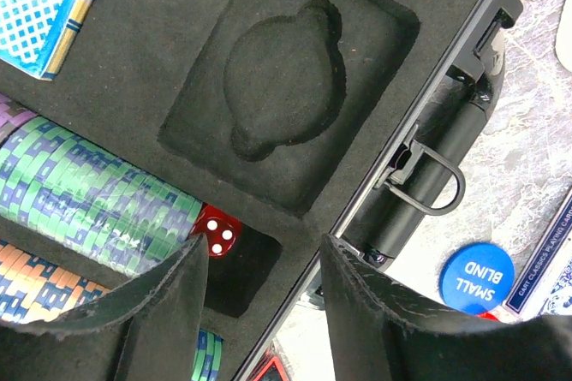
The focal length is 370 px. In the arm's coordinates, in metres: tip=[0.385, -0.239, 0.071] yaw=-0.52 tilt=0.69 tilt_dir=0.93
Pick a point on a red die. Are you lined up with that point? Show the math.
Red die: pixel (220, 225)
Going straight down, the gripper lands at: (261, 238)
Error right in the picture ≈ -0.017 m
Error up in the picture ≈ 0.005 m
Picture right, in the arm's axes = (cos(yaw), sin(yaw)) = (cos(-0.52), sin(-0.52)) = (0.868, -0.497)
Picture up, in the arm's axes = (-sin(yaw), cos(yaw)) = (0.497, 0.868)
Move = error right × picture right + error up × picture up = -0.017 × (0.868, -0.497) + 0.005 × (0.497, 0.868) = (-0.012, 0.013) m
Goal = tip + move = (0.385, -0.239) + (-0.012, 0.013) = (0.373, -0.226) m
Distance to move = √((-0.012)² + 0.013²) = 0.018 m
Lined up (within 0.02 m)? 0.018 < 0.02, so yes
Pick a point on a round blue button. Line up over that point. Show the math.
Round blue button: pixel (477, 274)
Going straight down, the gripper lands at: (261, 238)
Error right in the picture ≈ 0.139 m
Error up in the picture ≈ -0.045 m
Picture right, in the arm's axes = (cos(yaw), sin(yaw)) = (cos(-0.52), sin(-0.52)) = (0.868, -0.497)
Picture up, in the arm's axes = (-sin(yaw), cos(yaw)) = (0.497, 0.868)
Move = error right × picture right + error up × picture up = 0.139 × (0.868, -0.497) + (-0.045) × (0.497, 0.868) = (0.098, -0.108) m
Goal = tip + move = (0.385, -0.239) + (0.098, -0.108) = (0.483, -0.347) m
Distance to move = √(0.098² + (-0.108)²) = 0.146 m
Lined up to begin with (within 0.02 m)? 0.146 ≥ 0.02, so no
